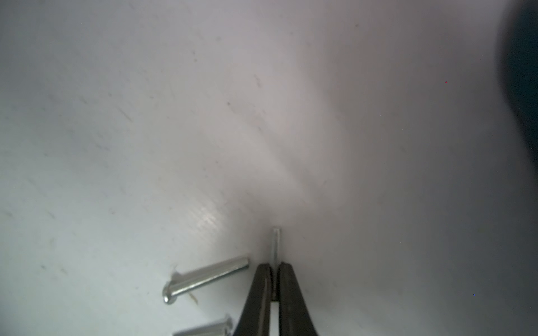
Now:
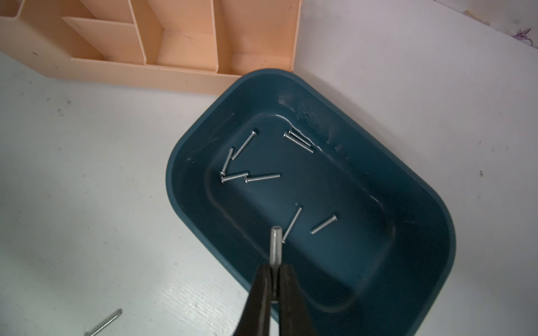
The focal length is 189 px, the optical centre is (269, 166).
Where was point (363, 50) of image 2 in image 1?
out of view
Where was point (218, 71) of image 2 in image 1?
out of view
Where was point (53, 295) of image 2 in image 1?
[94, 175]
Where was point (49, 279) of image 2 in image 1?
[82, 133]
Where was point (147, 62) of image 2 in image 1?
out of view
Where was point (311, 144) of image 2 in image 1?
out of view
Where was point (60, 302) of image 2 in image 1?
[111, 196]
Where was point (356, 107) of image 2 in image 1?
out of view
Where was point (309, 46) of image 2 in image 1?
out of view
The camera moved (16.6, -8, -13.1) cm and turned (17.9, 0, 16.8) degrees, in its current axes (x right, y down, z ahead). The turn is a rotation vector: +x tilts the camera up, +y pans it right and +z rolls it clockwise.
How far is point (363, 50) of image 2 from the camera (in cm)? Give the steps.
In image 1: out of view, so can't triangulate
Estimated depth ≈ 26.9 cm
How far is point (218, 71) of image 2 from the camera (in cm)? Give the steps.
In image 1: out of view, so can't triangulate
Estimated depth ≈ 21.3 cm
